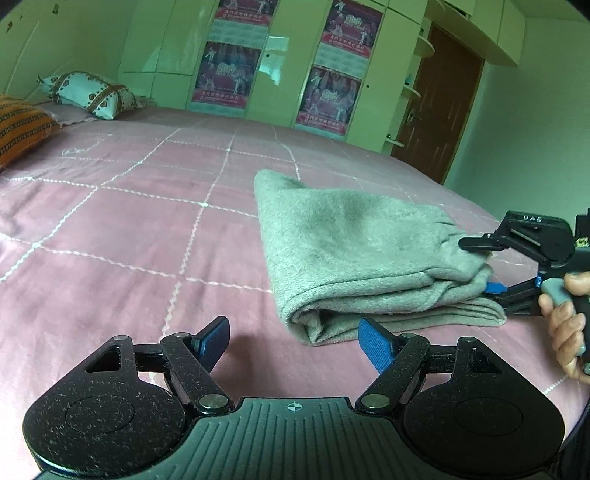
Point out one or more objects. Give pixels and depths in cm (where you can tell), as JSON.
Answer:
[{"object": "pants", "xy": [353, 250]}, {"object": "pink bed", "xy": [129, 229], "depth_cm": 22.2}]

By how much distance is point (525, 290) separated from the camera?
0.230 meters

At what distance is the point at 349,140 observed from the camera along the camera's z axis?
193.1 cm

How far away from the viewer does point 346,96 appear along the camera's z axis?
1.733m

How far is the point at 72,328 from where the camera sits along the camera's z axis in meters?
0.115

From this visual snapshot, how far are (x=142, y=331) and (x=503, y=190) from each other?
292.7 centimetres

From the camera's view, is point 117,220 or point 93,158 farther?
point 93,158

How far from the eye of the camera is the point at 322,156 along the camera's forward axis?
0.752 meters

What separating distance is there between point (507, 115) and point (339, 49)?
1.900 meters

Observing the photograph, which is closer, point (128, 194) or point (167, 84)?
point (128, 194)

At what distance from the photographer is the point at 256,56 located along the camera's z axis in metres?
1.471

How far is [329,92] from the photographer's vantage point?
1.699 metres

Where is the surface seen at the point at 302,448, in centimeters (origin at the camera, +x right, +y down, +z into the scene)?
(0.1, 4.0, 4.8)

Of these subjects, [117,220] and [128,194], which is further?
[128,194]

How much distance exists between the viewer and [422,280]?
182mm

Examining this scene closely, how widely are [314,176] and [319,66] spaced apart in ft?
5.104

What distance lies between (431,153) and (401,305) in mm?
3027

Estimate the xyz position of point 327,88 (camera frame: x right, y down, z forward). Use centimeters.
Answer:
(22.7, -118.8, 167.7)
